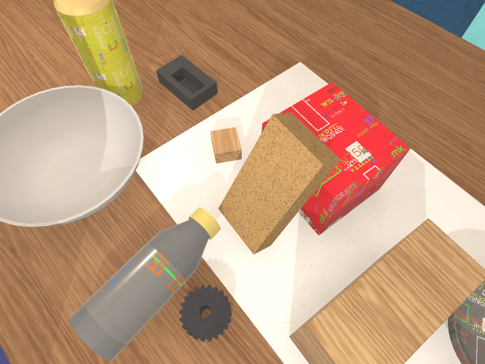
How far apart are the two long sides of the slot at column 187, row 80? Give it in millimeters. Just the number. 21
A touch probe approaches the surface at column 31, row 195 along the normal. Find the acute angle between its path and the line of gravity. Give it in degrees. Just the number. 34
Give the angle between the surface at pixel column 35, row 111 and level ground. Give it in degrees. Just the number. 61
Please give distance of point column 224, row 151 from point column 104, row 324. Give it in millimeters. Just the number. 201
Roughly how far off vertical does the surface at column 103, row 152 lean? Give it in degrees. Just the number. 86
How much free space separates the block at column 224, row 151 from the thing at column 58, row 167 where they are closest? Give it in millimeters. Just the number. 75
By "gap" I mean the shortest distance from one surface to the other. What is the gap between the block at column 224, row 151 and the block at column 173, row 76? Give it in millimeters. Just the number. 54
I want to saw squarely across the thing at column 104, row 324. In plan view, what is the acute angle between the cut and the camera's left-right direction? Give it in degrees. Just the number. 40
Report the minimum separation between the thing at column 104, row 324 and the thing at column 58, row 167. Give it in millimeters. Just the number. 53
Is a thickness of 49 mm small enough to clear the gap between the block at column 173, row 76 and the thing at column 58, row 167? Yes
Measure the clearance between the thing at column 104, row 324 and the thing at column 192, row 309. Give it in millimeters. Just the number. 8
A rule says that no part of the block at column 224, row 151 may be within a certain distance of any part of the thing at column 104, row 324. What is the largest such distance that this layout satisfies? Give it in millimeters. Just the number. 70
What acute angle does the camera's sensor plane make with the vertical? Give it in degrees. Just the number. 61
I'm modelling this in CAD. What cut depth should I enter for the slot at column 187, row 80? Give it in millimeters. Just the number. 18
